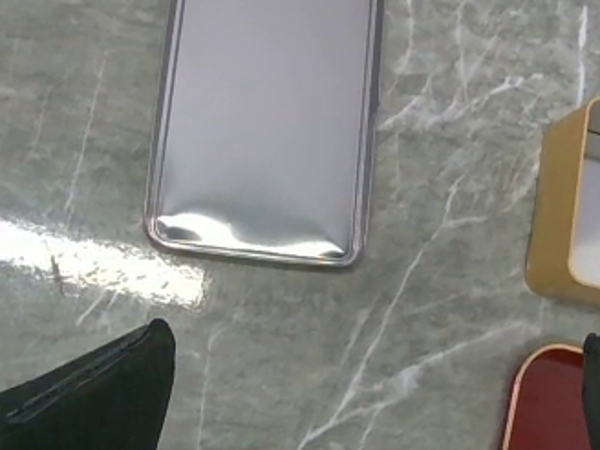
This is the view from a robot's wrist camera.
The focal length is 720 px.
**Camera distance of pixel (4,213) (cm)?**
Roughly 38.2 centimeters from the viewpoint.

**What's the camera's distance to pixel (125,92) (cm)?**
I'd say 40.5 centimeters.

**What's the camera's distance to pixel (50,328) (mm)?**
Roughly 375 millimeters.

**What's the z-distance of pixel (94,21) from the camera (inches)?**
Close to 16.1 inches.

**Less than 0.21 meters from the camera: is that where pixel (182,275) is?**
no

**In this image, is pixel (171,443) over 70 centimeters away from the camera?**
no

